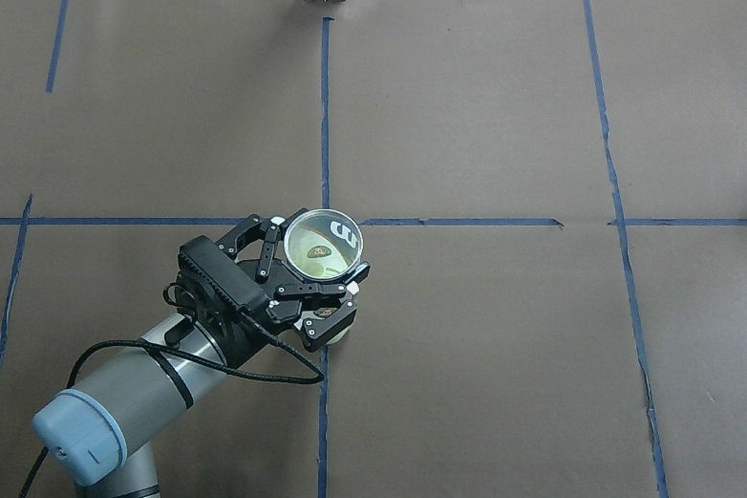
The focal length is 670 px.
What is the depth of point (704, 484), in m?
0.79
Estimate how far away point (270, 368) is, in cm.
82.6
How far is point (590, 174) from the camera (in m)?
0.93
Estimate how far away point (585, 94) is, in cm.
97.7
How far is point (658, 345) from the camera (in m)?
0.84
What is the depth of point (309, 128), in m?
0.95
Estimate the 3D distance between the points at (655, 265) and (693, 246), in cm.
6.3
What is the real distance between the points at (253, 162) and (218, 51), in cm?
19.8
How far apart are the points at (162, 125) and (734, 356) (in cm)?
81.4
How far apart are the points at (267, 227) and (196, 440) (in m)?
0.29
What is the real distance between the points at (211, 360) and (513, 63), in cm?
68.5
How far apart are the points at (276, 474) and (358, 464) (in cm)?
9.7
